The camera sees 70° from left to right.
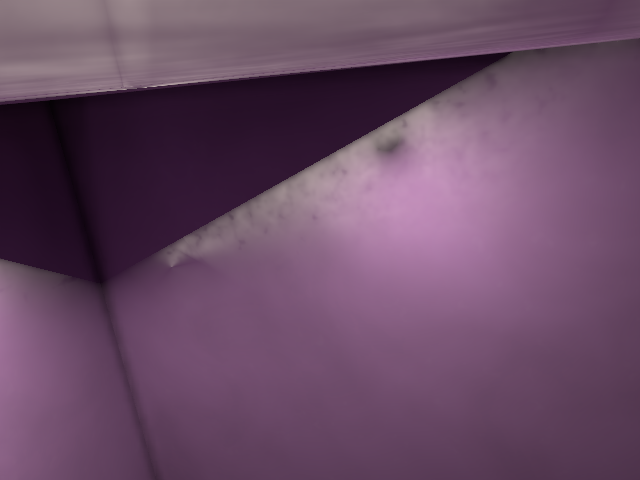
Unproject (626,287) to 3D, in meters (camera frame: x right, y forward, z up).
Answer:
(0.656, 0.973, -0.102)

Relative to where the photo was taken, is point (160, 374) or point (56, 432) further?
point (160, 374)

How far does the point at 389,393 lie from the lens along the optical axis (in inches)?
48.75

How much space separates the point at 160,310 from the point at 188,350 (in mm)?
150

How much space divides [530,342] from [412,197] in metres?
0.448

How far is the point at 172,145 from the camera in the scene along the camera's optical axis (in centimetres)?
115.3

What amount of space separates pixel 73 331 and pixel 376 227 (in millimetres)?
909

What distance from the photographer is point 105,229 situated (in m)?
1.309

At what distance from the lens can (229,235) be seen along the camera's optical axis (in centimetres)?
120.1

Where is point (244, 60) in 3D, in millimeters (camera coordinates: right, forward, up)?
(-33, 201, 79)

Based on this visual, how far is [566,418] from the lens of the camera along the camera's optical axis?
3.673 ft

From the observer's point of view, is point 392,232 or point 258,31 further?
point 392,232

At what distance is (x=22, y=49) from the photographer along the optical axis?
8.3 cm

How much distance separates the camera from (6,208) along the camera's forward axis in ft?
3.601

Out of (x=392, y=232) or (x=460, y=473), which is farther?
(x=460, y=473)

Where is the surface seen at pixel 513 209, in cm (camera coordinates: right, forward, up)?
(41.7, 98.0, 6.6)

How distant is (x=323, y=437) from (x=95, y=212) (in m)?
0.937

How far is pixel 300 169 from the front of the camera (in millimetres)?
1081

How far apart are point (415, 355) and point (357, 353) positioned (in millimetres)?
154

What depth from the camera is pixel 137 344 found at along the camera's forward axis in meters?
1.437

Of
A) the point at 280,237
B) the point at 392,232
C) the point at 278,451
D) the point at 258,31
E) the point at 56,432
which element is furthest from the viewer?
the point at 278,451

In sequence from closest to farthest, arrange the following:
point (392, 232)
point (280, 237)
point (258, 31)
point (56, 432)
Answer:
point (258, 31) → point (392, 232) → point (280, 237) → point (56, 432)

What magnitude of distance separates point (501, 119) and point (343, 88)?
33.5 cm
